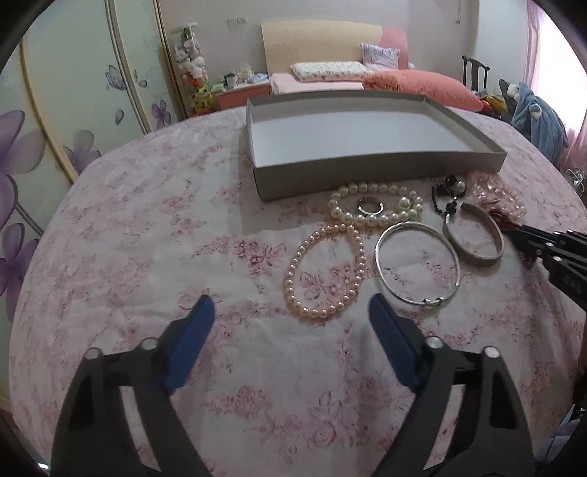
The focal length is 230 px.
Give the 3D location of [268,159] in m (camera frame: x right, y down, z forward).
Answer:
(-0.026, -0.084, 0.228)

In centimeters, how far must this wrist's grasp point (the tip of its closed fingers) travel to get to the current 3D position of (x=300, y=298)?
0.6

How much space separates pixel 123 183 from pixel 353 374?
1.122 feet

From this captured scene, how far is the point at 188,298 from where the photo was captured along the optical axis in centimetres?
13.7

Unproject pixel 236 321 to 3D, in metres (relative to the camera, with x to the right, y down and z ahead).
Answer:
(-0.034, 0.049, 0.127)

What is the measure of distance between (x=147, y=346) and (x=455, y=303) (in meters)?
0.17

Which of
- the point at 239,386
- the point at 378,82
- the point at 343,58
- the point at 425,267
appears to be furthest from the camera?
the point at 343,58

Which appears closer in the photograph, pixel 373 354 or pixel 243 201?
pixel 373 354

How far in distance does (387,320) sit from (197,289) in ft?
0.39

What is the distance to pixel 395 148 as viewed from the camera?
23.2 cm

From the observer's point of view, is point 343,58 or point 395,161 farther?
point 343,58

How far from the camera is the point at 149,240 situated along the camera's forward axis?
0.17 metres

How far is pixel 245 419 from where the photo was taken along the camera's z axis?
0.09 metres

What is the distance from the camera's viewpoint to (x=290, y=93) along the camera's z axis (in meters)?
0.29

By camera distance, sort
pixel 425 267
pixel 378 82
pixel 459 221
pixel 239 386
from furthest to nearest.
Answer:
1. pixel 378 82
2. pixel 459 221
3. pixel 425 267
4. pixel 239 386

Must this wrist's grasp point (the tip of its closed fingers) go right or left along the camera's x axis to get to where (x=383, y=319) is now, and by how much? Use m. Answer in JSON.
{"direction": "right", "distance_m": 0.042}

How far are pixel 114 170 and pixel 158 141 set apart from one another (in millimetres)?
95

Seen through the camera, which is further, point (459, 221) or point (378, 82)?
point (378, 82)

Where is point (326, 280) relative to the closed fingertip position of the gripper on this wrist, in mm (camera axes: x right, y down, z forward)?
(22, -9, 9)

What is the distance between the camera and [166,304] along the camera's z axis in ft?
0.44

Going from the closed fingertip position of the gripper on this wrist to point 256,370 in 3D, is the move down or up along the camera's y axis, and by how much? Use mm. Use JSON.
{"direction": "down", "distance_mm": 37}

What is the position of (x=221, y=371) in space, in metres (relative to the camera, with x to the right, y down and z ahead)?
(-0.040, 0.075, 0.108)

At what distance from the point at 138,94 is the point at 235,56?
1.03 metres

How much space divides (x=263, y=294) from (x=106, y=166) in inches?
16.19

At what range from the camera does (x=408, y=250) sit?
0.15 meters

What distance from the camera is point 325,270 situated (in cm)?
14.5

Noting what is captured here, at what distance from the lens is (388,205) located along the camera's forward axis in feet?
0.58
